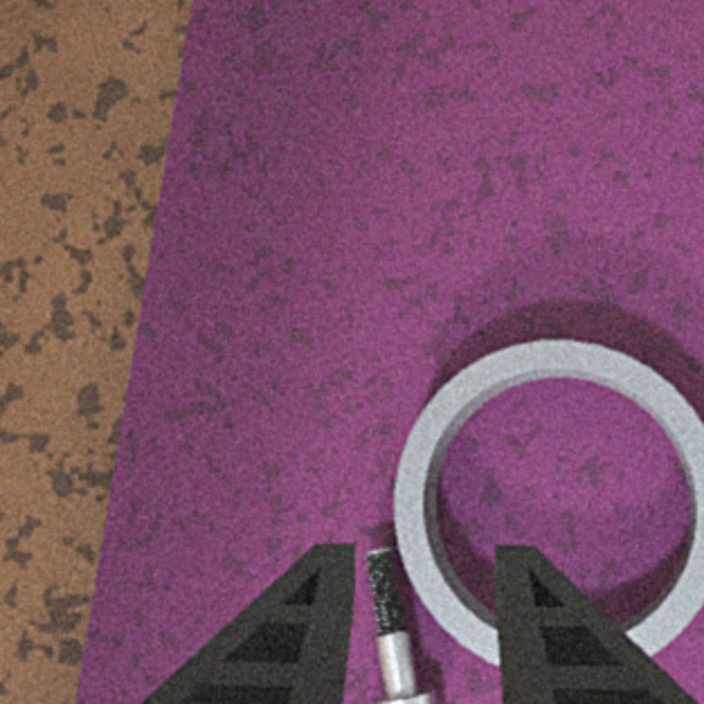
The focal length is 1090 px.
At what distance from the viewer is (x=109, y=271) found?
0.370 metres

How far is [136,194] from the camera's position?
371 millimetres

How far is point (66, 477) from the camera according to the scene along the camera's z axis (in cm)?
36.4

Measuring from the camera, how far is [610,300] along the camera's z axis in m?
0.330

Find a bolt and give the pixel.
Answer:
(396, 657)

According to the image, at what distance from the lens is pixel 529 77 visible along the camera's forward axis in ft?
1.129

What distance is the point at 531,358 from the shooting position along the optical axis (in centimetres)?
30.9
